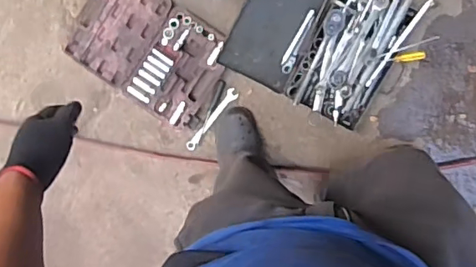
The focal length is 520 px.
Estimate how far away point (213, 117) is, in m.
1.371
